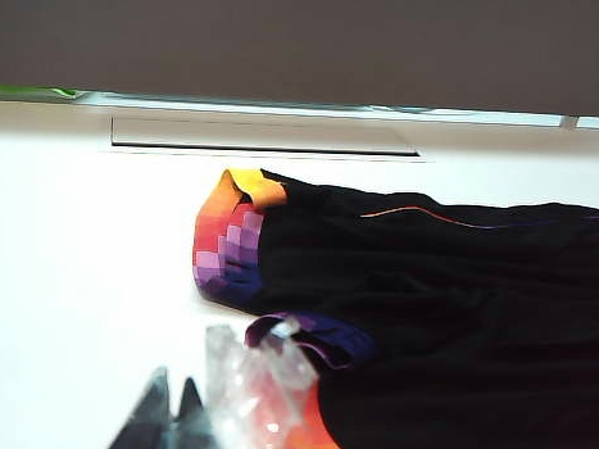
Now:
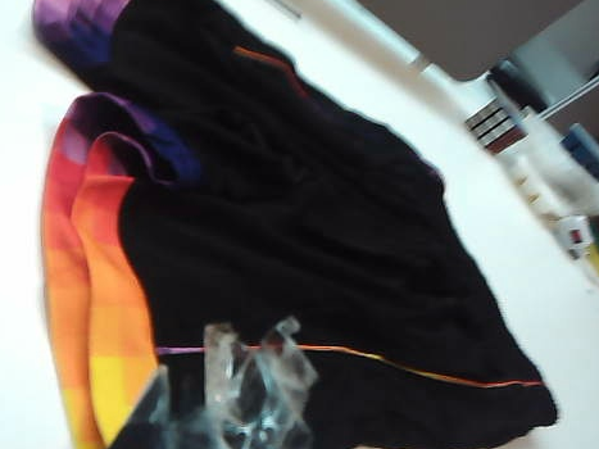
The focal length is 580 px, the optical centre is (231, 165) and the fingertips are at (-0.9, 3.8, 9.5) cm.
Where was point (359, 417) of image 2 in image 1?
out of view
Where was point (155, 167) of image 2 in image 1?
[329, 356]
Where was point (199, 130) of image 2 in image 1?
[358, 305]
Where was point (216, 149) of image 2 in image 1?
[381, 314]
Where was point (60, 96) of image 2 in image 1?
[237, 333]
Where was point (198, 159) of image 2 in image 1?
[366, 332]
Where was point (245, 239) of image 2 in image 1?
[447, 384]
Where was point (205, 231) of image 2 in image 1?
[406, 394]
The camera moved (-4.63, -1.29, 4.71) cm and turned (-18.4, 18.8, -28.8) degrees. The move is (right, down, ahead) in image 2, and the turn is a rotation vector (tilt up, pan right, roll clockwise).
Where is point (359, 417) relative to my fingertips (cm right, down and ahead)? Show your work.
Match in image 1: out of view, so can't triangulate
Estimated depth ≈ 31.8 cm
Right of the camera = (x − centre x) × depth ÷ focal length = (359 − 231) × 31.8 ÷ 580 = 7.0 cm
Down from the camera = (y − centre y) × depth ÷ focal length = (417 − 165) × 31.8 ÷ 580 = 13.8 cm
Offset = (right, down, depth) − fingertips = (7.0, 13.8, 31.8) − (-0.9, 3.8, 9.5) = (7.9, 10.0, 22.3) cm
Between the fingers? no
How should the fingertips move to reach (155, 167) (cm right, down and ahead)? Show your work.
Match in image 1: (329, 356)
Lens distortion: small
With the camera's turn undone = (329, 356) rotated by (18.4, -18.8, 28.8) degrees = (88, 146)
Disparity in x = 88 − 155 = -67 px
Pixels from centre = 88 − 231 = -143 px
Depth = (focal length × move right − pixels from centre × move ahead) ÷ disparity = (580 × (-4.63) − (-143) × 4.71) ÷ (-67) = (-2685.4 − (-673.53)) ÷ (-67) = -2011.87 ÷ (-67) = 30.0 cm
Right of the camera = (x − centre x) × depth ÷ focal length = (155 − 231) × 30.0 ÷ 580 = -3.9 cm
Down from the camera = (y − centre y) × depth ÷ focal length = (167 − 165) × 30.0 ÷ 580 = 0.1 cm
Offset = (right, down, depth) − fingertips = (-3.9, 0.1, 30.0) − (-0.9, 3.8, 9.5) = (-3.0, -3.7, 20.5) cm
Between the fingers? no
